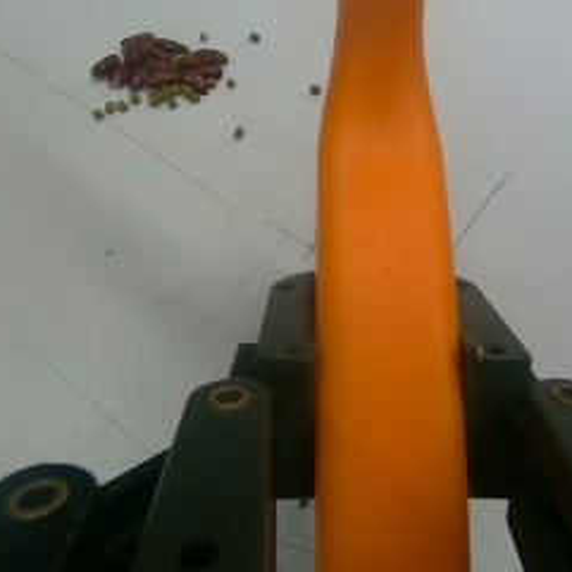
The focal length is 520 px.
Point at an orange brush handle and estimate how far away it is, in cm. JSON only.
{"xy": [392, 470], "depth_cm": 7.5}
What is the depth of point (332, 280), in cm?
8.8
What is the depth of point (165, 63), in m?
0.248
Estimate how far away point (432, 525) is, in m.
0.073
